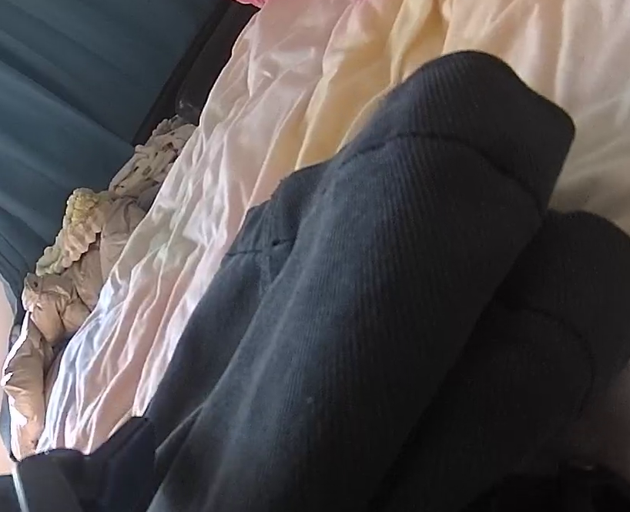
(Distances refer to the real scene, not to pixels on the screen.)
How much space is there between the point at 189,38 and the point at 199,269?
1516 millimetres

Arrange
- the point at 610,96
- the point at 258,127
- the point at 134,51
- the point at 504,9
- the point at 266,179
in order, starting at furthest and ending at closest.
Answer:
the point at 134,51 → the point at 258,127 → the point at 266,179 → the point at 504,9 → the point at 610,96

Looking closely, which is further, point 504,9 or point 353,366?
point 504,9

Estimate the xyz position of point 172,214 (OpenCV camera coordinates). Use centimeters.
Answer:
(-14.1, -4.3, 56.3)

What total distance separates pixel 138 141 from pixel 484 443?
165.2 centimetres

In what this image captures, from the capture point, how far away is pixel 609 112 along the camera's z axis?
6.21 inches

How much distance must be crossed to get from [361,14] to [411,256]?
0.361 meters

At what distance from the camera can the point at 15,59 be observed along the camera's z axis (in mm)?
1455

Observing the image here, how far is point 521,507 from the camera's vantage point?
7.9 cm

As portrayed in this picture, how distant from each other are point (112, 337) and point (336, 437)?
0.431 m

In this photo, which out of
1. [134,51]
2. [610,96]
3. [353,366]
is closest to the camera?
[353,366]

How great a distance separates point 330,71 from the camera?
37.6cm

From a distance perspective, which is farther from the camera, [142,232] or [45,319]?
[45,319]

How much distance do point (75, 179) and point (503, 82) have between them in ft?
5.302

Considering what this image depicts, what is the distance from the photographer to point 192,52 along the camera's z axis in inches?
65.80

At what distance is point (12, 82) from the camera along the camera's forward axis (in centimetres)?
142.9

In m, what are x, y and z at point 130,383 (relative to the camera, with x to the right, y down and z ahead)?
(-0.137, 0.094, 0.405)

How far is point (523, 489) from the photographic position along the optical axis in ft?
0.267

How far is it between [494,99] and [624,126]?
92 mm

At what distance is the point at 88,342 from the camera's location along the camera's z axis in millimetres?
506

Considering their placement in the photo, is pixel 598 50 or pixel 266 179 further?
pixel 266 179

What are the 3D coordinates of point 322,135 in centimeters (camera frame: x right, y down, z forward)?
(0.5, -7.0, 33.0)

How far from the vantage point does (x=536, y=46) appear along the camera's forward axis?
19.5 cm
